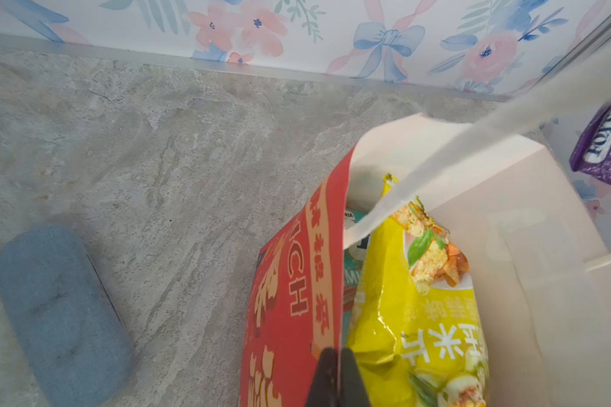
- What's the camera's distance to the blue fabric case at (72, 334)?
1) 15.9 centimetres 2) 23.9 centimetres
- 2) 23.9 centimetres
